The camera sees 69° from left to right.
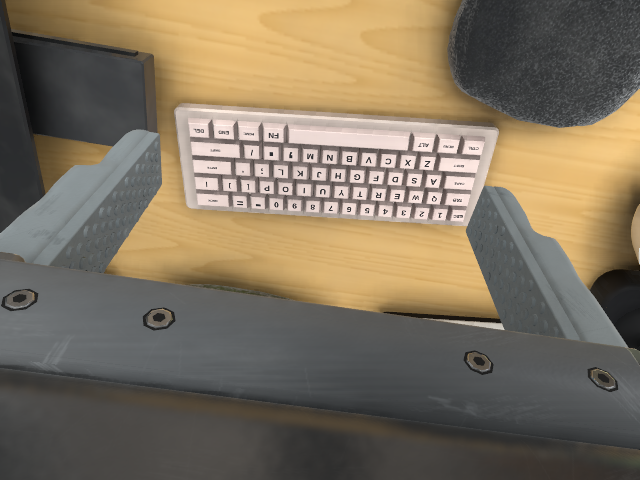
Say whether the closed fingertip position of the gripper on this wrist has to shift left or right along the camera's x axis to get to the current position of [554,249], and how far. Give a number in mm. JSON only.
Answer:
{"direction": "right", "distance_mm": 66}

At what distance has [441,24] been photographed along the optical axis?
0.40 m

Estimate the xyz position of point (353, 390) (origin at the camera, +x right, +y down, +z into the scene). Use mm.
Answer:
(5, 21, 65)

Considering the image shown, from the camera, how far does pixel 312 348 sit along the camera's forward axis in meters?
0.07

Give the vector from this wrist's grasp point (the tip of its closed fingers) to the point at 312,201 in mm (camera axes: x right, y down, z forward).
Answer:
(-8, -20, 316)

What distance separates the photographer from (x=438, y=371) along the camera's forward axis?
7.1cm

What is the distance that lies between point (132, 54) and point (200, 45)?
65 mm

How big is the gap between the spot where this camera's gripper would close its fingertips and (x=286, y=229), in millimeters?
368

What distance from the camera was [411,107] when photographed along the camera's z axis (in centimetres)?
44.3

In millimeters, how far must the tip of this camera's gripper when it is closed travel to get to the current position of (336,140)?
287

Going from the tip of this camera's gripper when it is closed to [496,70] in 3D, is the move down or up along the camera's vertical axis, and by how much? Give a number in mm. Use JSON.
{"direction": "up", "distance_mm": 118}

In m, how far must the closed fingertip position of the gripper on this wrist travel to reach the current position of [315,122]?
0.29

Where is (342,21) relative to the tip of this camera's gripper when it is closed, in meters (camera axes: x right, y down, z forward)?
(0.019, -0.170, 0.239)

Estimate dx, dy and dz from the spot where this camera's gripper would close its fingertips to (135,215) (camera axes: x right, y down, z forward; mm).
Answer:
(-57, 12, -21)

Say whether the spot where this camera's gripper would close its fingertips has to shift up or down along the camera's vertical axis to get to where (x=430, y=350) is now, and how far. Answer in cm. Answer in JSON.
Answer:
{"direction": "down", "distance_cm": 3.7}

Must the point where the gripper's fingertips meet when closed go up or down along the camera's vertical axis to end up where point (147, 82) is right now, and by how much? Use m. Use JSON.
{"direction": "up", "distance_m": 0.113}

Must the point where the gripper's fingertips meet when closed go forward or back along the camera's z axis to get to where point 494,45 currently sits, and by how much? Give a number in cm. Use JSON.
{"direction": "forward", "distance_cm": 20.1}

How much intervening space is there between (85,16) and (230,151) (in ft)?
0.55

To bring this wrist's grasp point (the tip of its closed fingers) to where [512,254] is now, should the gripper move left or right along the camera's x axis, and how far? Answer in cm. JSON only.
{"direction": "right", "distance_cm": 5.5}
